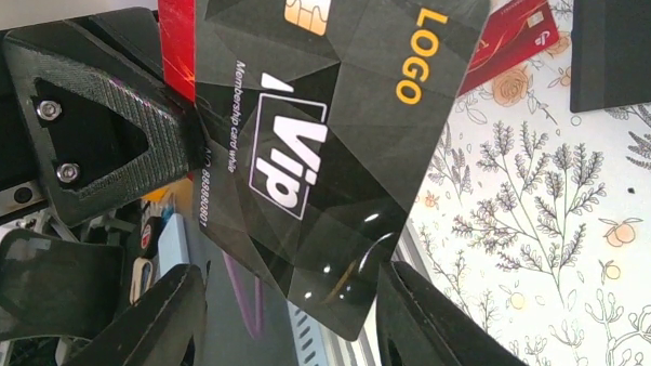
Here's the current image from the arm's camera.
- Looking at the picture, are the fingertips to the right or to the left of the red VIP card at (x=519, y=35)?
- Left
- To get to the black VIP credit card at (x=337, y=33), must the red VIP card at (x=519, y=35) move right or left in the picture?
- Left
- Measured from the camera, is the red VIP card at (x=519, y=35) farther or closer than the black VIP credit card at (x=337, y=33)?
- Farther
